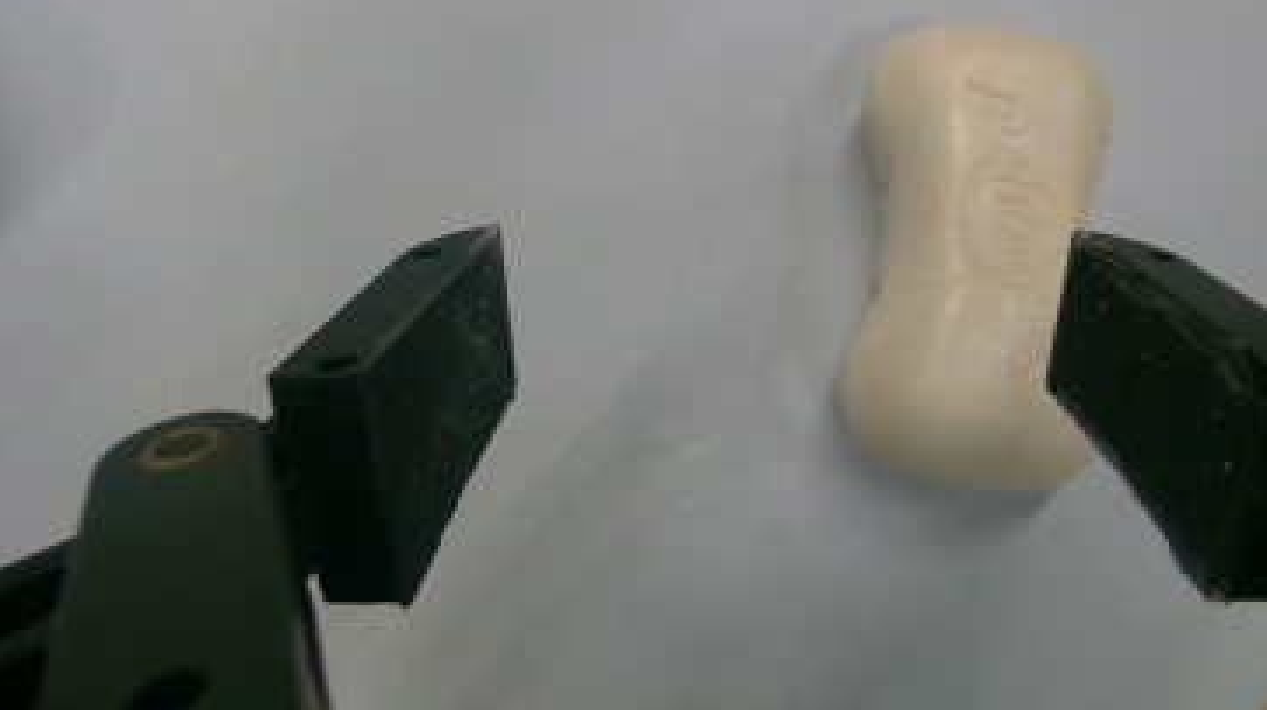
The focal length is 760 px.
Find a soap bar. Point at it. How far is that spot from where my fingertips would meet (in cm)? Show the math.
Where the fingertips would meet: at (768, 261), depth ≈ 10.8 cm
Soap bar: at (988, 106), depth ≈ 14.7 cm
Forward = object depth - fingertip depth = 14.7 - 10.8 = 3.9 cm
Right of the fingertips ≈ 4.4 cm
Down from the fingertips ≈ -3.2 cm
Distance = √(forward² + right² + down²) = √(3.9² + 4.4² + (-3.2)²) = 6.7 cm
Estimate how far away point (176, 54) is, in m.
0.17
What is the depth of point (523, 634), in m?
0.15
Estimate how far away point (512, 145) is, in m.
0.17
